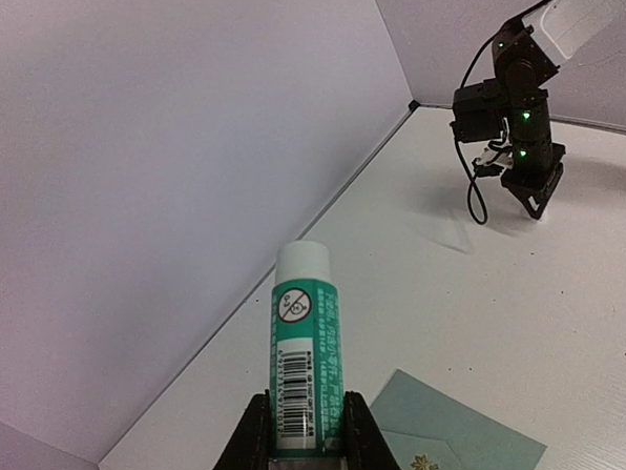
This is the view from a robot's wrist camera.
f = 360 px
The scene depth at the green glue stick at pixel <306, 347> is 8.6 cm.
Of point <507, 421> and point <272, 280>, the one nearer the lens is point <507, 421>.
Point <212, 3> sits 48.1 cm from the camera.
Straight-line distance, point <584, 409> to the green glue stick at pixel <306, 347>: 40.8 cm.
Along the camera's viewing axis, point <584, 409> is 29.1 cm out.
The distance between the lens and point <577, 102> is 56.5 cm.
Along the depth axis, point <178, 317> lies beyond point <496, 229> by 8.4 cm.
